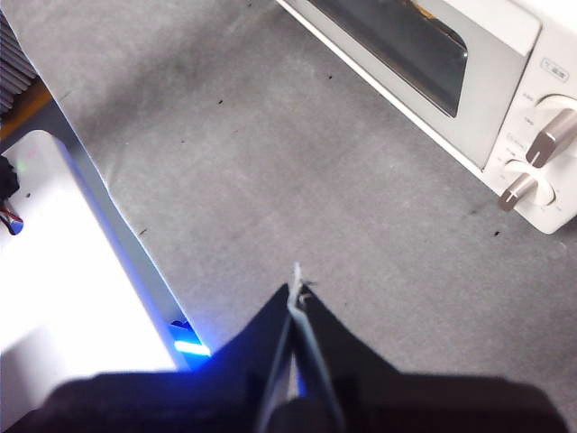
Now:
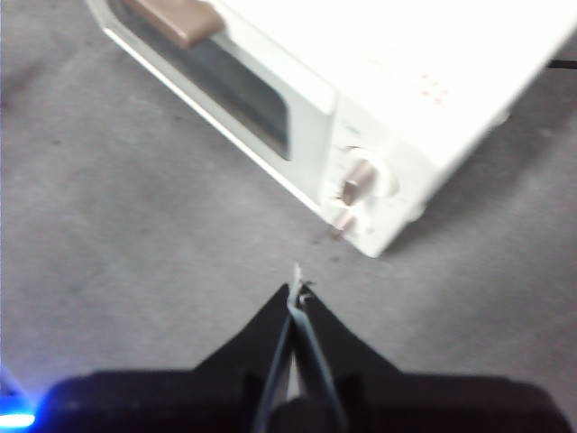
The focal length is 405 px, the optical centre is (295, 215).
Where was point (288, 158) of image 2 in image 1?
[452, 114]
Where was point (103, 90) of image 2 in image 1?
[262, 51]
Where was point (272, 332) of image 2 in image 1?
on the gripper
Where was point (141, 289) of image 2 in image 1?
[290, 242]
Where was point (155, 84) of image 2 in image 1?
[311, 42]
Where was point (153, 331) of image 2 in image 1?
hidden
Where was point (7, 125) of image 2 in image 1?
[181, 86]
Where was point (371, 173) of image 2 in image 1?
[574, 126]
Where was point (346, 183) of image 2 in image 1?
[542, 139]
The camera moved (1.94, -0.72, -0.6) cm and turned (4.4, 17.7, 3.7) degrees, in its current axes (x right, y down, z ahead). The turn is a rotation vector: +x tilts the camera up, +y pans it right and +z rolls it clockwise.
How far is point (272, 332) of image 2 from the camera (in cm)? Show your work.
In image 1: it moves with the camera, so can't triangulate
Estimated depth ≈ 9.6 cm
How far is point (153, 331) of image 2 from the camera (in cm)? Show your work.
In image 1: hidden, so can't triangulate
Estimated depth ≈ 34.2 cm
